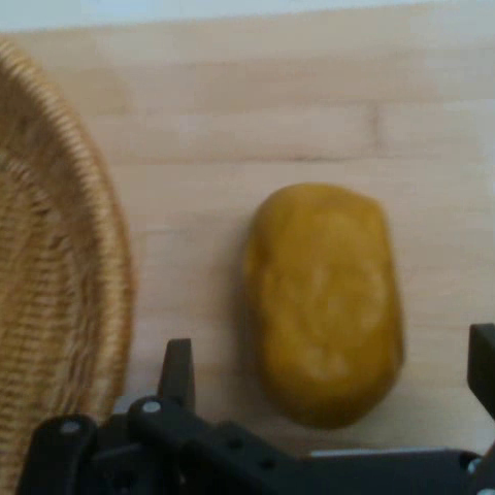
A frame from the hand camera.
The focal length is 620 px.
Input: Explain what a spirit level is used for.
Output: A spirit level is used to check whether a surface is perfectly horizontal or vertical.
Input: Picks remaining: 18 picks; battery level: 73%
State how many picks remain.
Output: There are 18 picks remaining.
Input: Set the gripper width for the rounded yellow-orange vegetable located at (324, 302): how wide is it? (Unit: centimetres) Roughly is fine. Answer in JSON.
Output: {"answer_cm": 5}
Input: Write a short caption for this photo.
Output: Yellow-brown, potato-like object on a wooden surface
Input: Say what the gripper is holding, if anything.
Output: Nothing
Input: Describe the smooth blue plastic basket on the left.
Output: The basket on the left isn't smooth blue plastic; it is woven and tan-brown.
